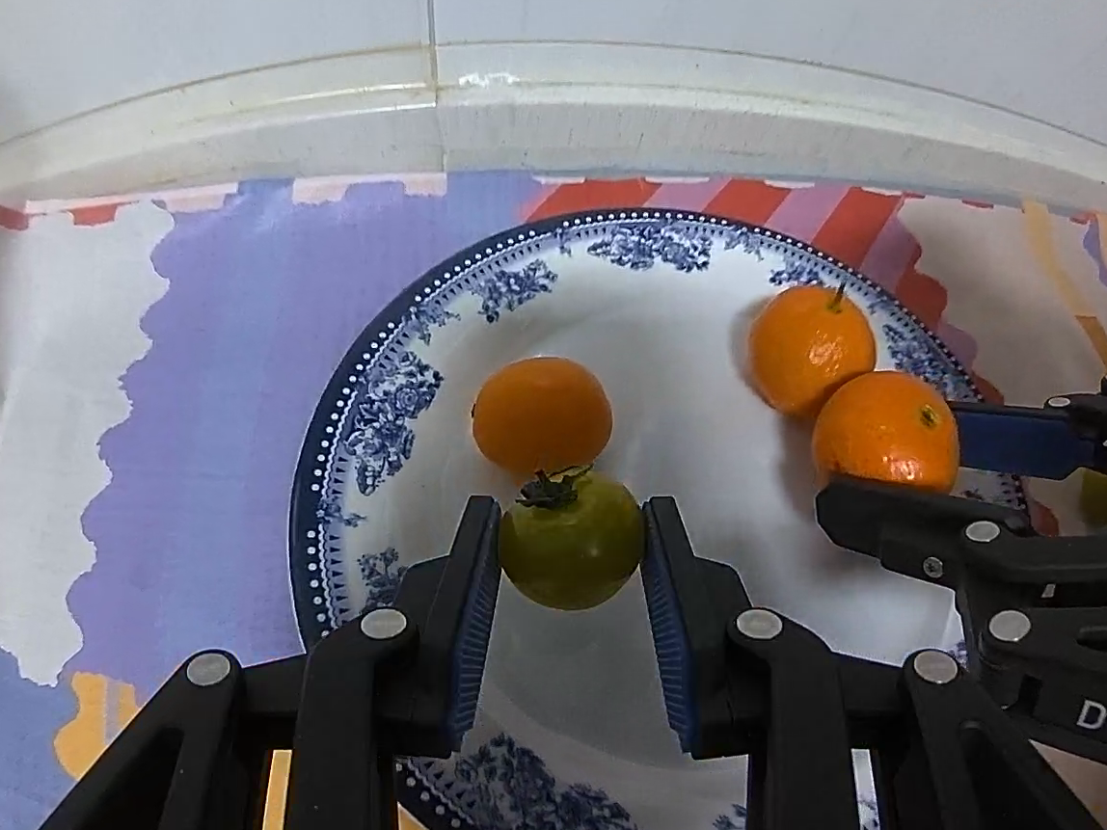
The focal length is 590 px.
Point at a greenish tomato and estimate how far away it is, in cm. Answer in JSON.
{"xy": [574, 537], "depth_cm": 10.1}
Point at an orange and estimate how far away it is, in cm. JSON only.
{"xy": [809, 341], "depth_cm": 15.5}
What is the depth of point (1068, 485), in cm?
16.3
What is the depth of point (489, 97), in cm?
20.8
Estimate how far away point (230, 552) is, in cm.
13.7
